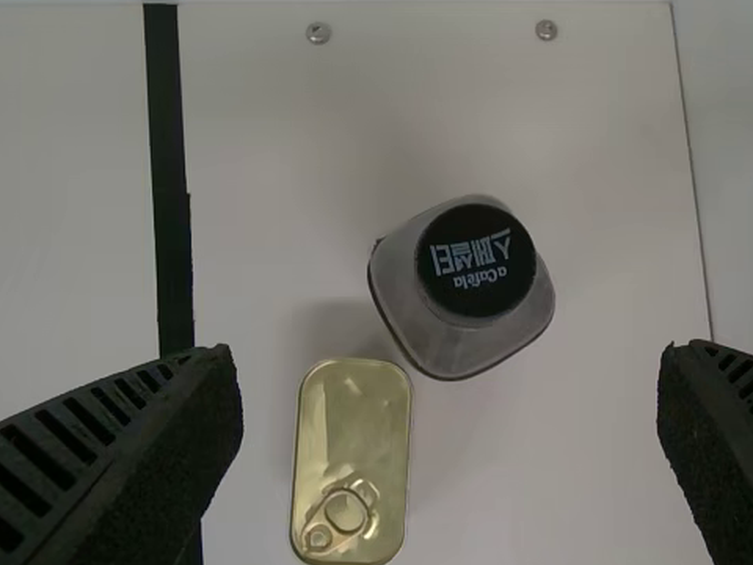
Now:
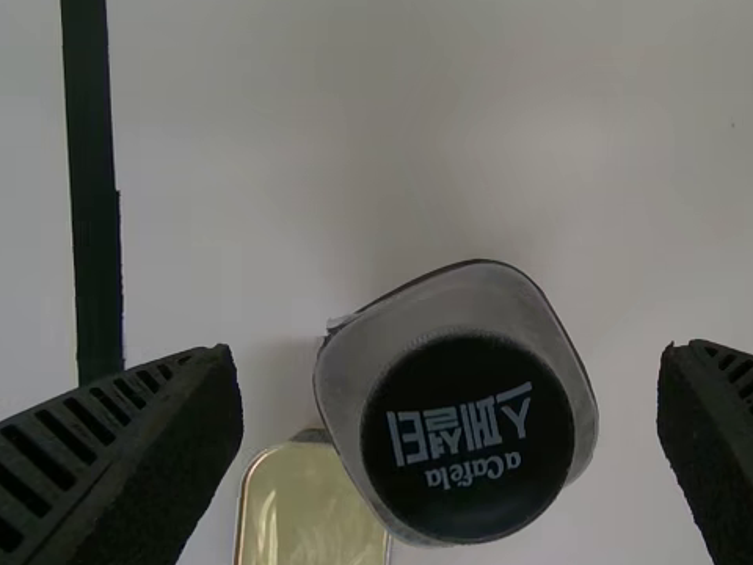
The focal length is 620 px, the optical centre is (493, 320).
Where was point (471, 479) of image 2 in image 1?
[479, 282]
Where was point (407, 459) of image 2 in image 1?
[442, 271]
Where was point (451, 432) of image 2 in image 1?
[466, 256]
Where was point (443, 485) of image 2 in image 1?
[463, 286]
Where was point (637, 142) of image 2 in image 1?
[577, 146]
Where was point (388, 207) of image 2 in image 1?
[394, 200]
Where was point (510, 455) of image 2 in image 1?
[500, 269]
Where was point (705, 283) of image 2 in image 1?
[635, 248]
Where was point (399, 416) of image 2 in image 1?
[436, 247]
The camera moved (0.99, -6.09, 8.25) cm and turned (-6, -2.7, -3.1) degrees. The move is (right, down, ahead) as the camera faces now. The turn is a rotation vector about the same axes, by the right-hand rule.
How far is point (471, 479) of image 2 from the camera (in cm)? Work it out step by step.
Match in image 1: (479, 282)
Lens distortion: small
Corrected for the turn = (479, 282) rotated by (6, 2.7, 3.1) degrees = (512, 216)
Shift in y = 216 - 479 = -263 px
Pixels from centre = 216 - 320 = -104 px
Depth = (focal length * move down - pixels from centre * move ahead) / shift = (620 * (-6.09) - (-104) * 8.25) / (-263) = (-3775.8 - (-858)) / (-263) = -2917.8 / (-263) = 11.1 cm
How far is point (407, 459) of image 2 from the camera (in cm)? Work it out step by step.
Match in image 1: (442, 271)
Lens distortion: small
Corrected for the turn = (442, 271) rotated by (6, 2.7, 3.1) degrees = (475, 203)
Shift in y = 203 - 459 = -256 px
Pixels from centre = 203 - 320 = -117 px
Depth = (focal length * move down - pixels from centre * move ahead) / shift = (620 * (-6.09) - (-117) * 8.25) / (-256) = (-3775.8 - (-965.25)) / (-256) = -2810.55 / (-256) = 11.0 cm
